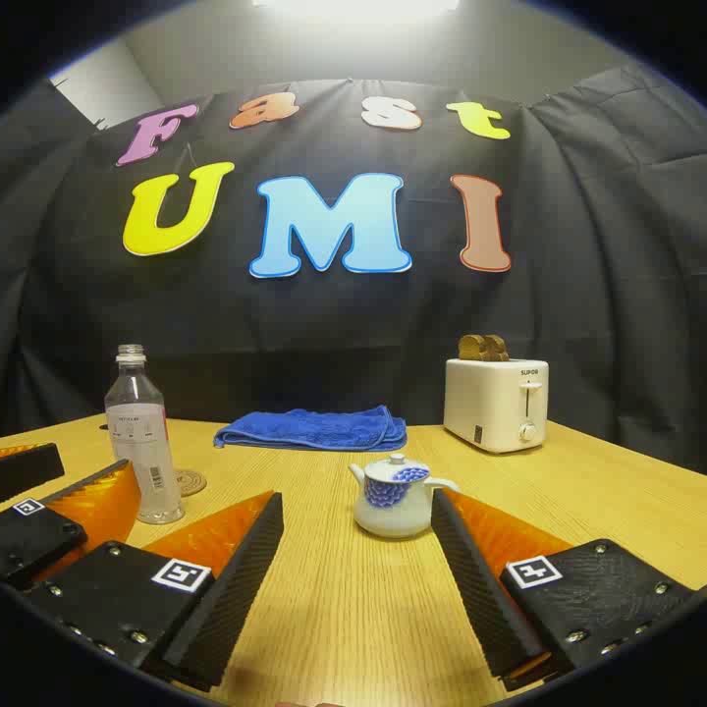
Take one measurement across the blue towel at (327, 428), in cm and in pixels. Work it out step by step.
Real size ≈ 34.9 cm
Opposite edges: (222, 428), (405, 428)
Size in the image = 405 - 222 = 183 px
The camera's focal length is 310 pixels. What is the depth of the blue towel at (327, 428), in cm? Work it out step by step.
Distance = focal length * real size / size in the image = 310 * 34.9 / 183 = 59.1 cm
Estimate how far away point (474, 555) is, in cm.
8.2
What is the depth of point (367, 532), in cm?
25.5
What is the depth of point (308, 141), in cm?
63.3
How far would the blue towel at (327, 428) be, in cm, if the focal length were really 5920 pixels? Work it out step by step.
Distance = focal length * real size / size in the image = 5920 * 34.9 / 183 = 1129.0 cm
